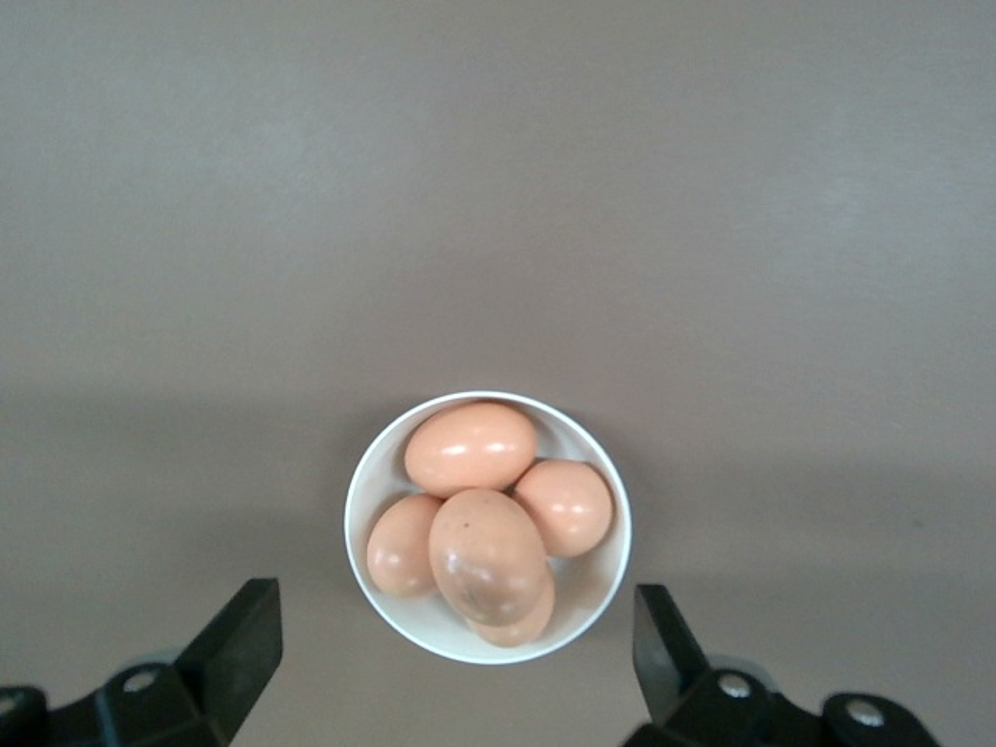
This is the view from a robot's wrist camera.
What is the projected distance from the fingertips to the brown egg at 565,497 along the approach direction? Use m. Roughly is fine.

0.08m.

What is the projected distance from the fingertips to the white bowl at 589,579 along the approach direction? Use m. Roughly is fine.

0.09m.

Find the gripper displacement, left-right and up-down in the camera view, that aligns it with the brown egg at 565,497. Use m. Roughly is fine.

0.04m to the right and 0.00m up.

